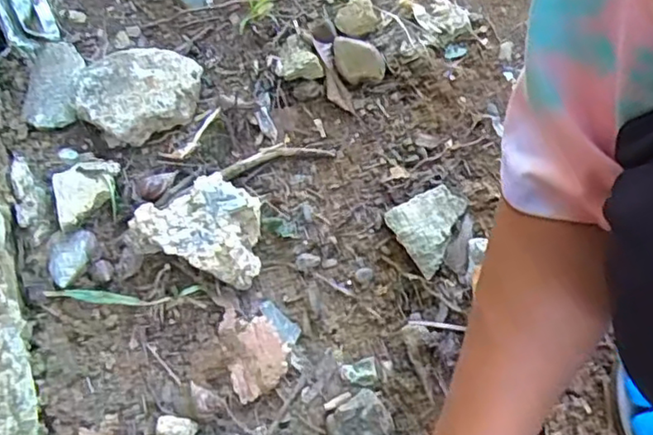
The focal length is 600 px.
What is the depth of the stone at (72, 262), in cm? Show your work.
Endpoints: (84, 229), (55, 286)
Actual size ≈ 5.4 cm
Size in the image = √((84 − 55)² + (286 − 229)²) = 64 px
Depth = focal length × actual size ÷ size in the image = 600 × 5.4 ÷ 64 = 50.6 cm
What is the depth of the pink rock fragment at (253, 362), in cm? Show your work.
Endpoints: (254, 316), (253, 402)
Actual size ≈ 6.9 cm
Size in the image = √((254 − 253)² + (402 − 316)²) = 86 px
Depth = focal length × actual size ÷ size in the image = 600 × 6.9 ÷ 86 = 48.1 cm
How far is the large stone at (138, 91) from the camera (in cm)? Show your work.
Endpoints: (74, 95), (200, 95)
Actual size ≈ 12.6 cm
Size in the image = 200 − 74 = 126 px
Depth = focal length × actual size ÷ size in the image = 600 × 12.6 ÷ 126 = 60.0 cm
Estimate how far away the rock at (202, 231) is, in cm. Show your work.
Endpoints: (127, 233), (260, 233)
Actual size ≈ 11.5 cm
Size in the image = 260 − 127 = 133 px
Depth = focal length × actual size ÷ size in the image = 600 × 11.5 ÷ 133 = 51.9 cm
